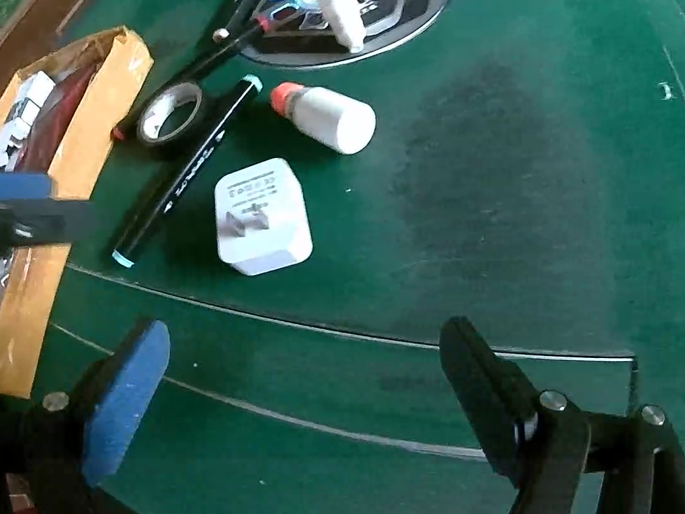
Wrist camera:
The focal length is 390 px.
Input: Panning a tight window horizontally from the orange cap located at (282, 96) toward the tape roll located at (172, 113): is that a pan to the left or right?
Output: left
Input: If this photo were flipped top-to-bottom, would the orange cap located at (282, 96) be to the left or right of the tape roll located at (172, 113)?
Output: right
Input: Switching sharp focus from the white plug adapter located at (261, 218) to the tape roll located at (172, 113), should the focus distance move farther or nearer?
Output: farther
